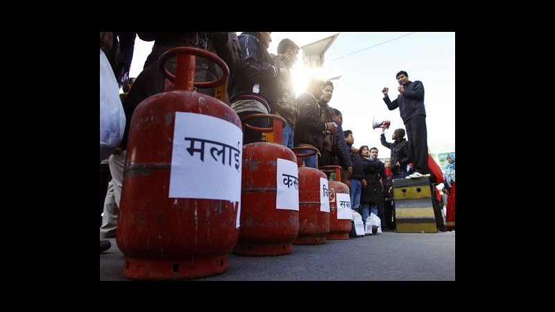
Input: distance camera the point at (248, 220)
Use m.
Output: 1.371 meters
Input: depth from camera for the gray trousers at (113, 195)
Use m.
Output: 2.015 meters
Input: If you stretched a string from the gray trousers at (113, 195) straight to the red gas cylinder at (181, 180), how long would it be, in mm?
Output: 1306 millimeters
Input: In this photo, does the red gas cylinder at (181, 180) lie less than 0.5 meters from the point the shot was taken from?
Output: no
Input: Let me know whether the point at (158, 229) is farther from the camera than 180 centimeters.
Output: no
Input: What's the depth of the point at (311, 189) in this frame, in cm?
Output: 187.6 centimeters
